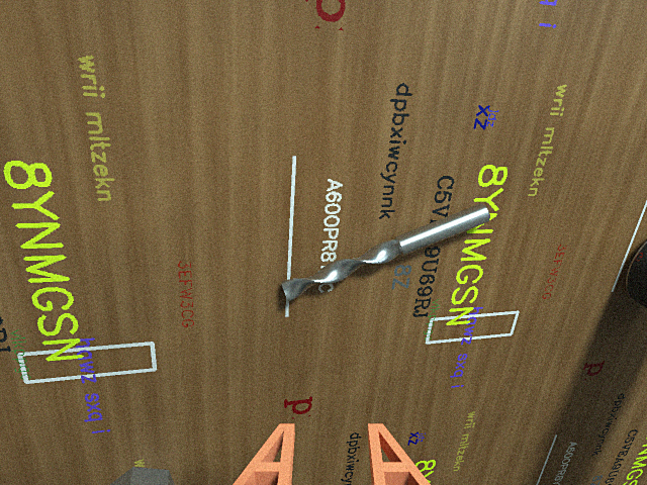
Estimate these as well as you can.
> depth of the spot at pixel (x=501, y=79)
19.6 centimeters or so.
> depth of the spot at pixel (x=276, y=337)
22.5 centimeters or so.
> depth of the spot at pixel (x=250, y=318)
21.7 centimeters or so.
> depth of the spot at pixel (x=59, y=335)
19.7 centimeters or so.
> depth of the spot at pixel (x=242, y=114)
17.7 centimeters or so.
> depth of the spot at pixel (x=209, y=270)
20.1 centimeters or so.
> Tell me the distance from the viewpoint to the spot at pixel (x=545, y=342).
I'd say 27.4 centimeters.
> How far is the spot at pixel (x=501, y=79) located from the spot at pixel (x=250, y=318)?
approx 15.6 centimeters
